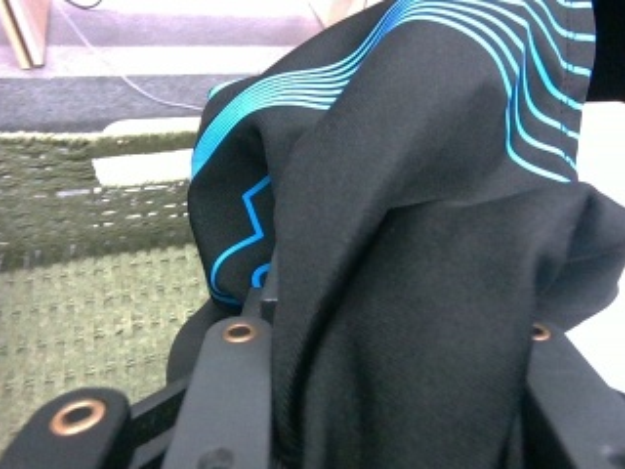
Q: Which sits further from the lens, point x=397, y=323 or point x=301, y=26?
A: point x=301, y=26
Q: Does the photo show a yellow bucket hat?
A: nope
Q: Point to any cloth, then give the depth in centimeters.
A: x=418, y=294, 6.9 cm
